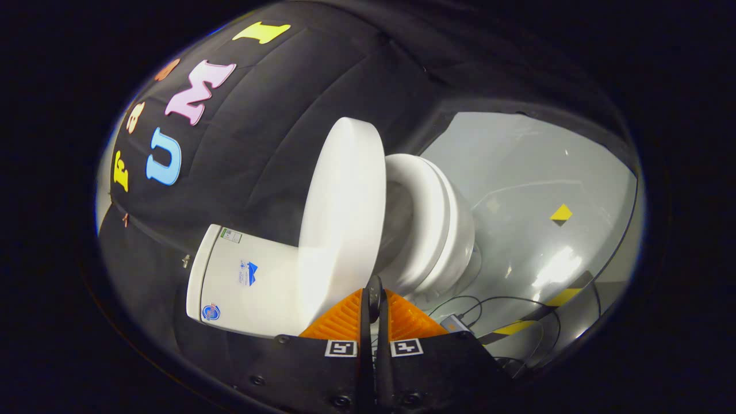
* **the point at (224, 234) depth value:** 16.7 inches
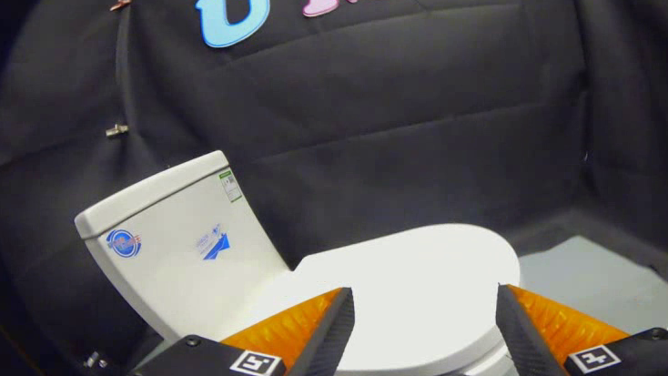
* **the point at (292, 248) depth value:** 46.1 inches
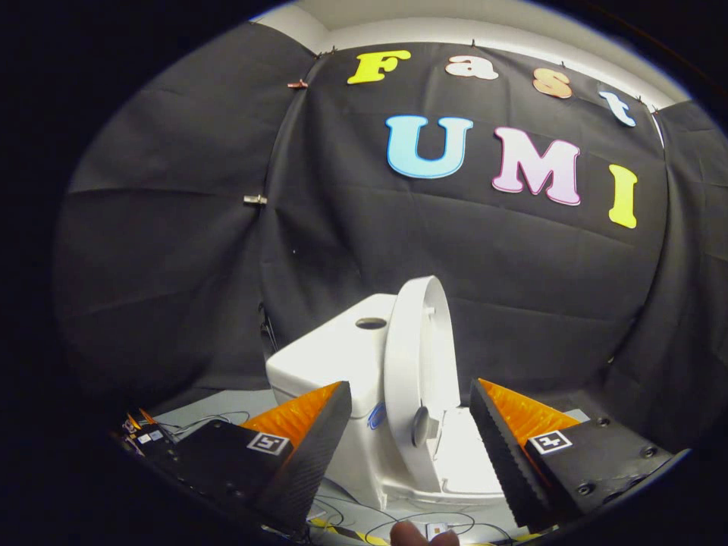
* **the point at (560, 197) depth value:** 24.9 inches
